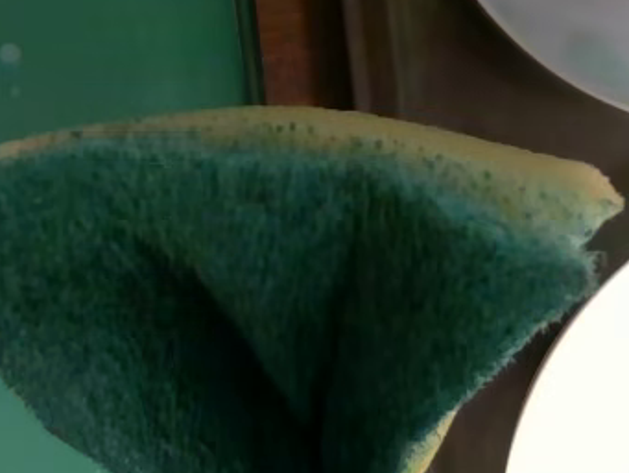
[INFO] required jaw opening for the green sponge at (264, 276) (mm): 50
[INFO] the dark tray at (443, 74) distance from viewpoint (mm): 178
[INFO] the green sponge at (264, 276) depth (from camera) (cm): 6.6
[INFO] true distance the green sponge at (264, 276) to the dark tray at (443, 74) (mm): 137
